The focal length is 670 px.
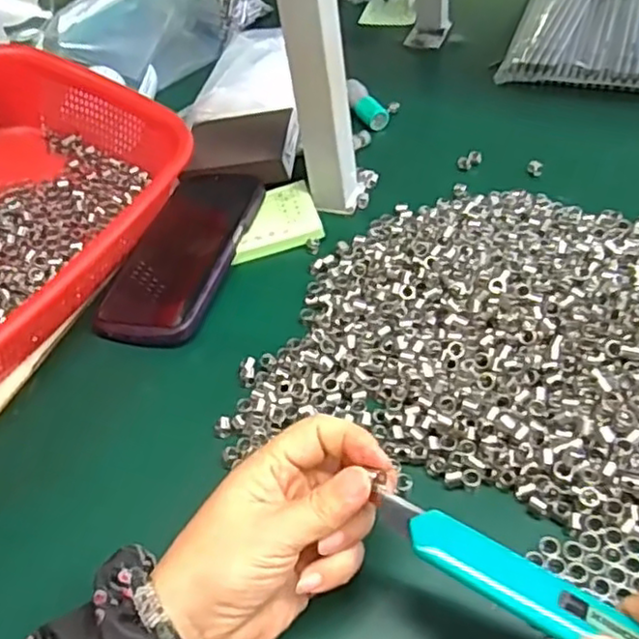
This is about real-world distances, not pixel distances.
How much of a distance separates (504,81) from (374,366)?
39.9 centimetres

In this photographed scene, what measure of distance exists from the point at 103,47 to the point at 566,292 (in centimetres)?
61.2

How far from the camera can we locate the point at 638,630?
0.248 metres

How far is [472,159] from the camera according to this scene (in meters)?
0.567

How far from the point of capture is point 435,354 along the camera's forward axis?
41.3cm

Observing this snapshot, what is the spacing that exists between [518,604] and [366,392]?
0.570 ft

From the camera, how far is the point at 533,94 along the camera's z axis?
657 mm

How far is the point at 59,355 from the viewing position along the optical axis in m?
0.474

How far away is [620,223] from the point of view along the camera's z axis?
0.472 metres

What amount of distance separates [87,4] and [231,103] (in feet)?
0.946

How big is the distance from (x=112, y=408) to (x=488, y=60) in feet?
1.755

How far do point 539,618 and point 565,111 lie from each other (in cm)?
51.5

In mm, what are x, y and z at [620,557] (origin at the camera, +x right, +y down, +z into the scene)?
(146, 115, 317)

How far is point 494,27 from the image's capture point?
29.86 inches

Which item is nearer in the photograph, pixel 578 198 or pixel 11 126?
pixel 578 198

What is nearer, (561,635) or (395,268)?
(561,635)

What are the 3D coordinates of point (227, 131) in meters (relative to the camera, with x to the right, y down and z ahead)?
(-0.080, -0.165, 0.595)

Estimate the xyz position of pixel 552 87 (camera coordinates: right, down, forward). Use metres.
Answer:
(0.231, -0.230, 0.654)

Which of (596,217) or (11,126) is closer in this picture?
(596,217)

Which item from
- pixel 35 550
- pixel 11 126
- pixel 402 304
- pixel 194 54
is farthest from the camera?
pixel 194 54

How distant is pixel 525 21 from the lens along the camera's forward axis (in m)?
0.733

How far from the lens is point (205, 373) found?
47.1 cm

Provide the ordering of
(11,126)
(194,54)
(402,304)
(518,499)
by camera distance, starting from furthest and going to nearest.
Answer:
(194,54) > (11,126) > (402,304) > (518,499)
